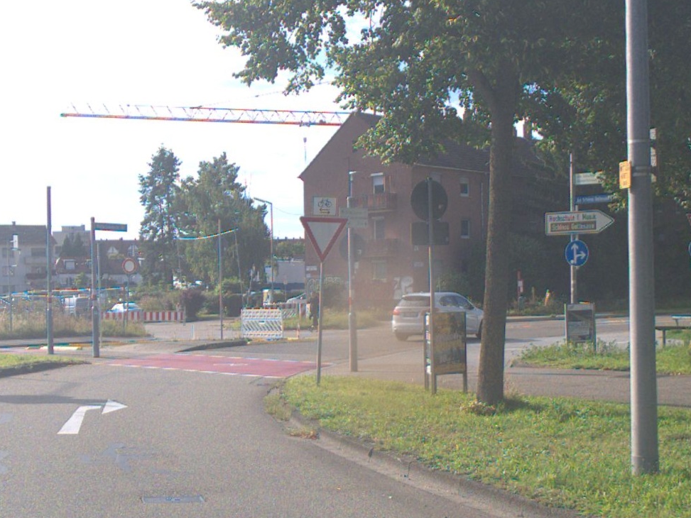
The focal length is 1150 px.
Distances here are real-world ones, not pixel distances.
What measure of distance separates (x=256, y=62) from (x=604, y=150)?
16.3 ft

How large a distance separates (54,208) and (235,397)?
16047 mm

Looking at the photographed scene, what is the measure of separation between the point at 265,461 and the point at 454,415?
361 centimetres

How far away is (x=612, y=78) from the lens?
14295 mm

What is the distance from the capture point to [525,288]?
74.6 meters

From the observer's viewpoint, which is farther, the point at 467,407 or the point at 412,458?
the point at 467,407

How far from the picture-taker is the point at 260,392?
1941cm

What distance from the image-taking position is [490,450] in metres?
10.9

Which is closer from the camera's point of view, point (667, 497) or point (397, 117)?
point (667, 497)

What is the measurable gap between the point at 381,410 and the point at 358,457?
321 cm

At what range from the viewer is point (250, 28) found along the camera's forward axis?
14975 mm

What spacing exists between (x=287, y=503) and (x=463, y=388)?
30.3ft

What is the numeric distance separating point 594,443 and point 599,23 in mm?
4296

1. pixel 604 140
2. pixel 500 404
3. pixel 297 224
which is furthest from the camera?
pixel 297 224

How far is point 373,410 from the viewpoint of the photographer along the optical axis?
14.6 meters

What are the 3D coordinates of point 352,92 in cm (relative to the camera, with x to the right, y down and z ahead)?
(10, -235, 1713)

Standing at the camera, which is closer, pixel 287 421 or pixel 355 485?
pixel 355 485

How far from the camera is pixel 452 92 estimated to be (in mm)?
18032

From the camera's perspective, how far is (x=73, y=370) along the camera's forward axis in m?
24.9

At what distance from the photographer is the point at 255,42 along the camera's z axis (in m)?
15.6

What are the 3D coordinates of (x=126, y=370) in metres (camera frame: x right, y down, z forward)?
(-4.83, 2.35, 25.02)

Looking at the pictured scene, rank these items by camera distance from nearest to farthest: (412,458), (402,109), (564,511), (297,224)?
(564,511) < (412,458) < (402,109) < (297,224)

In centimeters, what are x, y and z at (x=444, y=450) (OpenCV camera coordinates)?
(89, 164, 1039)
